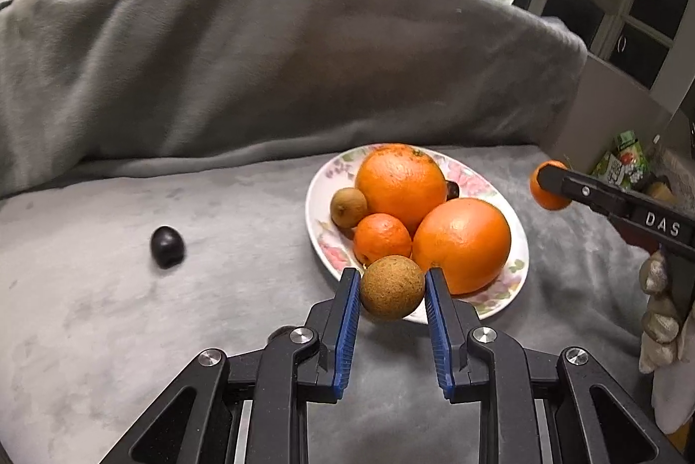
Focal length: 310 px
Flicking between left and right images of a stereo camera here, which would appear to jump more: the small round brown fruit at x=393, y=287 or the dark plum at x=167, y=247? the small round brown fruit
Seen from the camera, is the motion right or left when the hand shifts sideways from where the blanket-covered backrest at x=249, y=56 is to where the small round brown fruit at x=393, y=287 is? right
If someone pokes the right side of the small round brown fruit at x=393, y=287 from the camera's perspective, does it slide farther or closer with respect to the blanket-covered backrest at x=249, y=56? closer
If the small mandarin at x=382, y=236 were shoved straight away from the dark plum at x=167, y=247, which way would it slide in the camera's view, left or right? right
Using the usual image convention with the origin at the top-left corner, which has a smaller row index: the kiwi at x=348, y=206 or the blanket-covered backrest at x=249, y=56? the blanket-covered backrest
Cutting a strip off one side of this photo to lose the dark plum at x=167, y=247 but keep the small mandarin at x=382, y=236, which side should I cut, left or right? left
